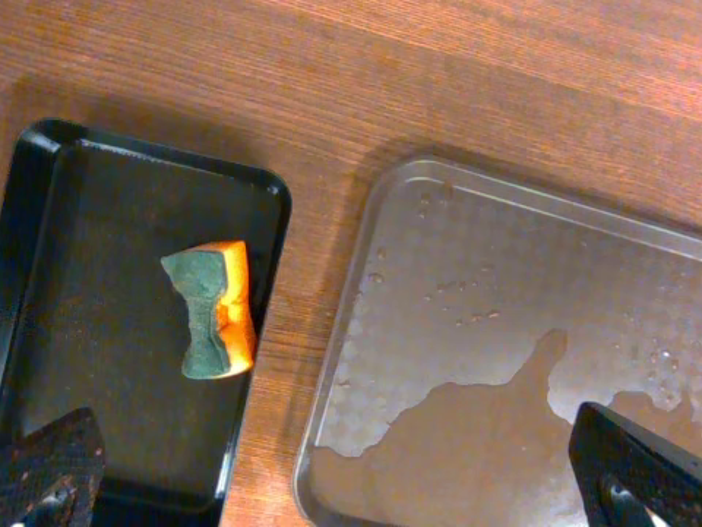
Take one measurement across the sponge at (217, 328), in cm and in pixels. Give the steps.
Actual size ≈ 9.0 cm
Edges: (201, 246), (226, 375)
Size in pixels = √((226 − 201)² + (375 − 246)²) = 131 px
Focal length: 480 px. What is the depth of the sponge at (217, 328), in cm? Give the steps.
Depth = focal length × actual size ÷ size in pixels = 480 × 9.0 ÷ 131 = 33.0 cm
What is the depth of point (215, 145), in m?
0.36
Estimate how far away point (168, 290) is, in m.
0.36
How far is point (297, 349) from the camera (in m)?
0.37
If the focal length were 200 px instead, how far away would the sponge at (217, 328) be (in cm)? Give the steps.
Depth = focal length × actual size ÷ size in pixels = 200 × 9.0 ÷ 131 = 13.7 cm
